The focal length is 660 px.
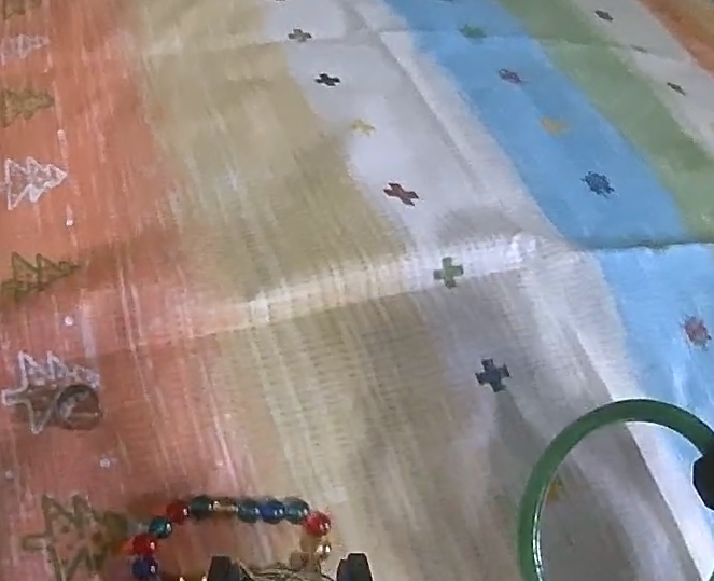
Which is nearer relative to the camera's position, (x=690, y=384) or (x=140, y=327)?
(x=140, y=327)

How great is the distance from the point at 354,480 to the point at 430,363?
0.218ft

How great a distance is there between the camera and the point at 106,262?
11.64 inches

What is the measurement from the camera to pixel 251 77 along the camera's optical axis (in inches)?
15.85

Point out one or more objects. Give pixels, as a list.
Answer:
- beaded bracelet (233, 511)
- small ring (77, 411)

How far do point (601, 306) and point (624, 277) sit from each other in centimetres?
3.1

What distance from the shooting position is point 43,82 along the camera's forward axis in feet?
1.215

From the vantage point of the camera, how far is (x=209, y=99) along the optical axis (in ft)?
1.254

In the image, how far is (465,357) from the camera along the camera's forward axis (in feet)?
0.981

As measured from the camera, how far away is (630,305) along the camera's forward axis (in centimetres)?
33.8

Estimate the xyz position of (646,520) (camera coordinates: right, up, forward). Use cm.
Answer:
(13.2, -9.6, 26.3)

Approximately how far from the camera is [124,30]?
416 millimetres

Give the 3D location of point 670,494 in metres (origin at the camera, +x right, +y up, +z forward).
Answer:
(0.148, -0.087, 0.273)

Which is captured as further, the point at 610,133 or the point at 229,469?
the point at 610,133

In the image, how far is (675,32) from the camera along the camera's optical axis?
620 mm

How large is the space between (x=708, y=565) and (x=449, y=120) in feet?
0.961

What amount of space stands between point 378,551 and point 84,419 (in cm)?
12.9

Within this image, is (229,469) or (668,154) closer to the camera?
(229,469)
